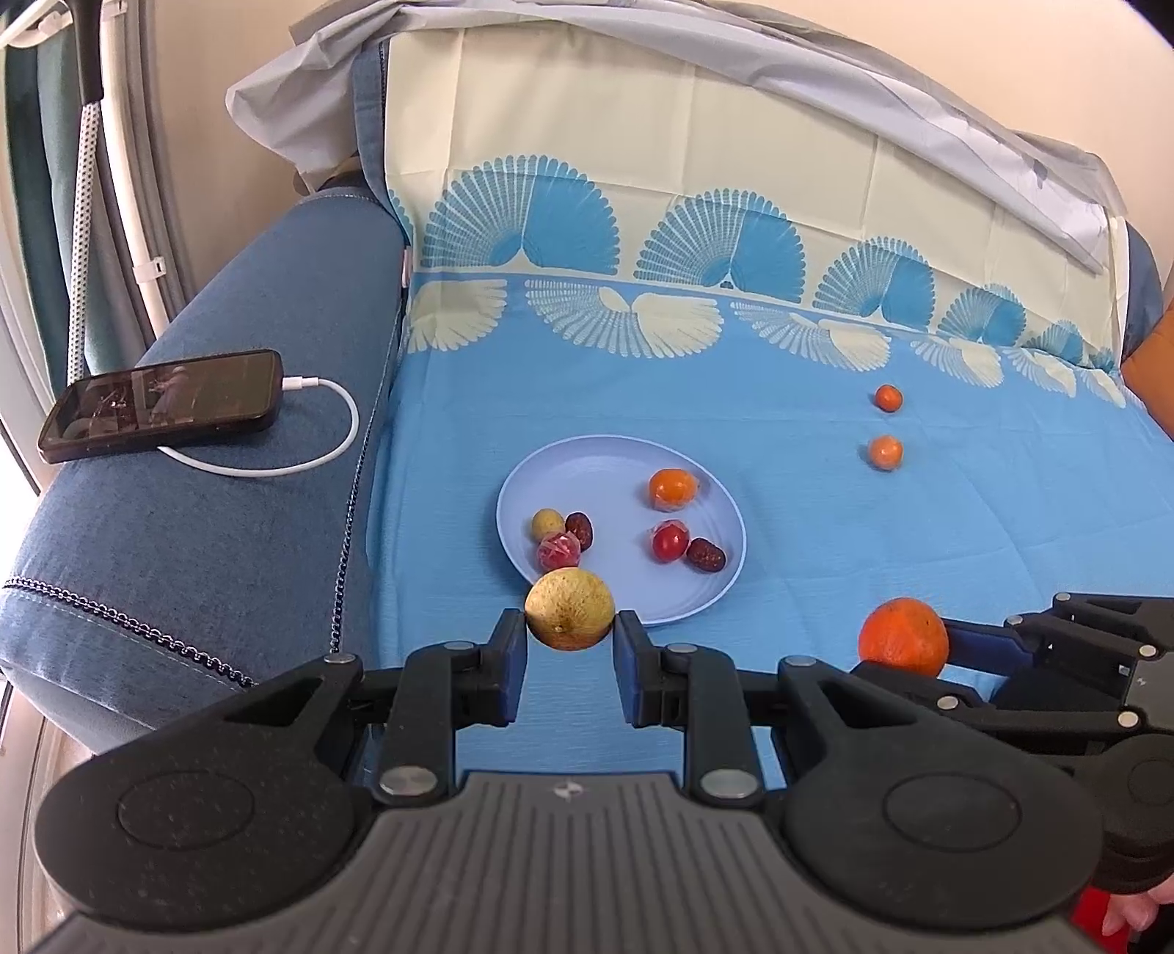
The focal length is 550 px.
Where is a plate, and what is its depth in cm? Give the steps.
Pixel: (596, 475)
Endpoints: (506, 480), (741, 567)
Size in the image = √((741 - 506)² + (567 - 480)²) = 251 px
True size ≈ 20.1 cm
Distance from the camera = focal length × true size / size in the image = 550 × 20.1 / 251 = 44.0 cm
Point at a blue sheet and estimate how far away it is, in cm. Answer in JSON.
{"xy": [1025, 492], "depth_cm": 53.4}
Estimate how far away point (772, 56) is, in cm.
52.6
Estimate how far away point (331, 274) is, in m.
0.451
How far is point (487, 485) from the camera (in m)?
0.465
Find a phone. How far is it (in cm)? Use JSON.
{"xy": [221, 395], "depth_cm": 26.2}
